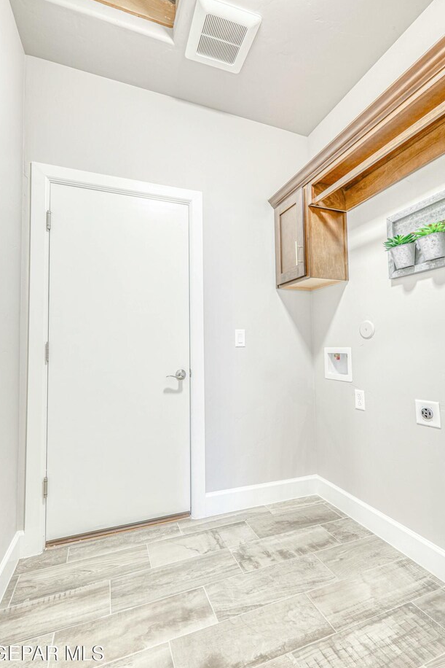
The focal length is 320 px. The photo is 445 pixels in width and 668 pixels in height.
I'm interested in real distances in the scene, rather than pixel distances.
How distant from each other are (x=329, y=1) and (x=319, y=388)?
7.35 ft

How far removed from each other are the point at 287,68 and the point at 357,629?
9.47 feet

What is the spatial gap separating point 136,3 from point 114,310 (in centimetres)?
166

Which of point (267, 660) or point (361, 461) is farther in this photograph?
point (361, 461)

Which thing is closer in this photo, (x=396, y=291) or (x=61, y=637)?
(x=61, y=637)

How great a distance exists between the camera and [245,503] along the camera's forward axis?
2.20m

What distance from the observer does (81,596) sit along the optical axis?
1.44 meters

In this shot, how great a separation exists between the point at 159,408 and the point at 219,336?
2.04ft

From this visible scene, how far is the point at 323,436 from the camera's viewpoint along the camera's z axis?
238 cm

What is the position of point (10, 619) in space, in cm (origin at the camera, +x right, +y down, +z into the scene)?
(-87, 117, 131)

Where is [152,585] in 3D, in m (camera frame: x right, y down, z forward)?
(-0.33, 1.18, 1.49)

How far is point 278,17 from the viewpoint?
1688mm

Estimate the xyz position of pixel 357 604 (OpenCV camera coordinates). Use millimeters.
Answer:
(574, 1149, 1353)

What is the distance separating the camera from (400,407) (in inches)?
68.9

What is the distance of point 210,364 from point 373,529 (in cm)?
139

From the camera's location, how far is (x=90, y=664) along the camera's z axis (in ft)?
3.65

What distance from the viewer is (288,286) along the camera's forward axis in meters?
2.33

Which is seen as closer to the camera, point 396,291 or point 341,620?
point 341,620

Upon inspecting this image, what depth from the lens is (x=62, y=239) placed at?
190cm

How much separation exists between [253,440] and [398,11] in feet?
8.47

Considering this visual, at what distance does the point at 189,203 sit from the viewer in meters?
2.19
